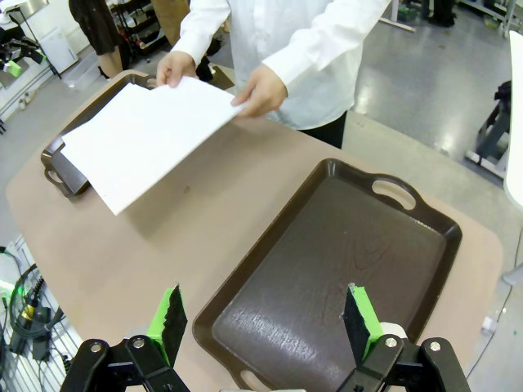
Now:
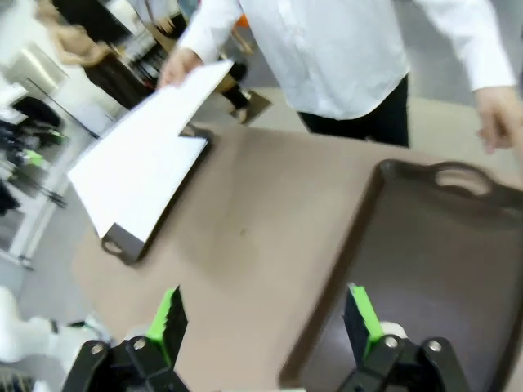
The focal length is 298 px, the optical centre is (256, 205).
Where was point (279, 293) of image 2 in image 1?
[210, 251]
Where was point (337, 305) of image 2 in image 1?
[261, 271]
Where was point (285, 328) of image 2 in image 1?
[209, 283]
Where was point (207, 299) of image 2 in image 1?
[137, 244]
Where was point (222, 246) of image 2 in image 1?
[163, 198]
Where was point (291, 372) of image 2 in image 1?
[208, 325]
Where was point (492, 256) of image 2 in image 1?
[407, 260]
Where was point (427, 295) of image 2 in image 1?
[344, 278]
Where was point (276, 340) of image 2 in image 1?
[199, 293]
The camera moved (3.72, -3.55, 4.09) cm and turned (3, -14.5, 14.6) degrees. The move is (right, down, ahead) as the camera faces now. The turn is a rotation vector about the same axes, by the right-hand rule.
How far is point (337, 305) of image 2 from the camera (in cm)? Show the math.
Same point in image 1: (261, 271)
Lens distortion: too large to triangulate
Estimated depth ~ 41.1 cm
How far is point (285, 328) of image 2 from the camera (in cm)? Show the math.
Same point in image 1: (209, 283)
Lens distortion: too large to triangulate
Estimated depth ~ 44.3 cm
